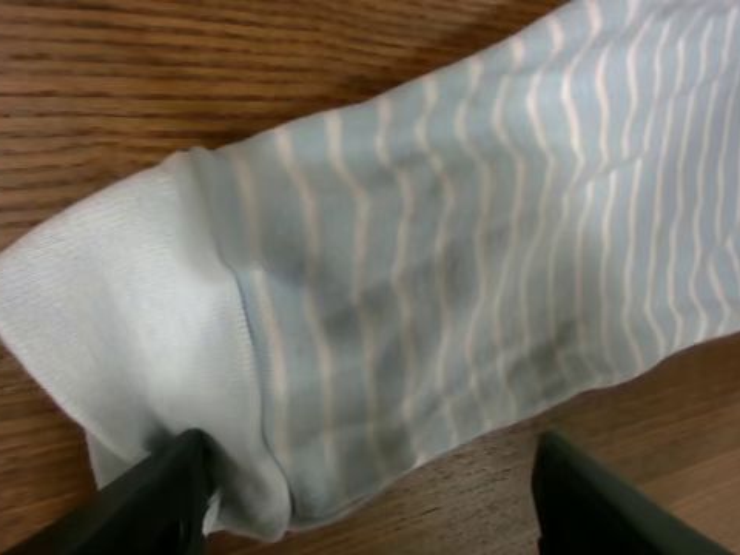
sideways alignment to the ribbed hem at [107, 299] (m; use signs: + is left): 0.04
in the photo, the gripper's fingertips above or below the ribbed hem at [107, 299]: below
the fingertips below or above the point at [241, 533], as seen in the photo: above
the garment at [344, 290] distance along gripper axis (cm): 2
